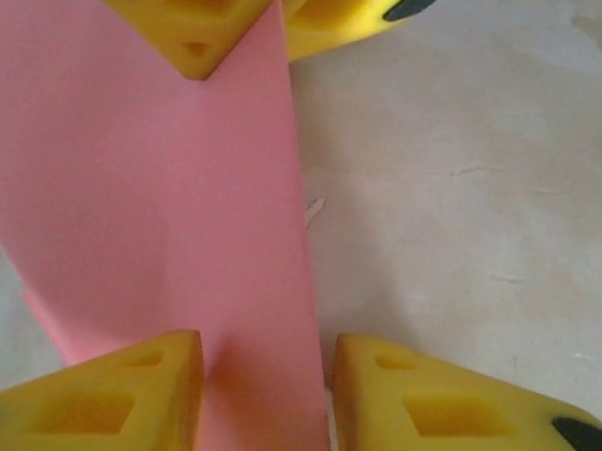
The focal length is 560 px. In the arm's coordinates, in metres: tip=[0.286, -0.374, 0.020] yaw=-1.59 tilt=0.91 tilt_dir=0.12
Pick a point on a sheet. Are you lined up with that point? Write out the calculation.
Sheet: pixel (106, 140)
Going straight down, the gripper lands at: (269, 360)
Error right in the image ≈ -0.037 m
Error up in the image ≈ 0.046 m
Image right, in the arm's axes = (cos(yaw), sin(yaw)) = (cos(-1.59), sin(-1.59)) = (-0.019, -1.000)
Image up, in the arm's axes = (-sin(yaw), cos(yaw)) = (1.000, -0.019)
Move = error right × image right + error up × image up = -0.037 × (-0.019, -1.000) + 0.046 × (1.000, -0.019) = (0.047, 0.036) m
Goal = tip + move = (0.286, -0.374) + (0.047, 0.036) = (0.333, -0.338) m
Distance to move = √(0.047² + 0.036²) = 0.059 m
Lined up (within 0.02 m)? 0.059 ≥ 0.02, so no
